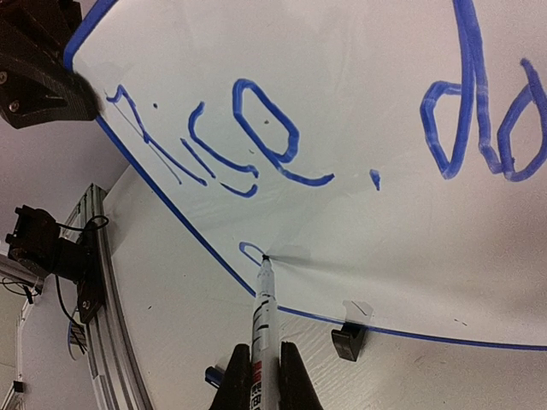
**Depth order question: does point (370,362) come after point (103,113) going away from the camera?
(a) No
(b) Yes**
b

**closest to cam between point (248,108) and point (212,180)?
(a) point (248,108)
(b) point (212,180)**
a

**Say which is nearer to the lens: point (45,359) or point (205,254).
(a) point (45,359)
(b) point (205,254)**
b

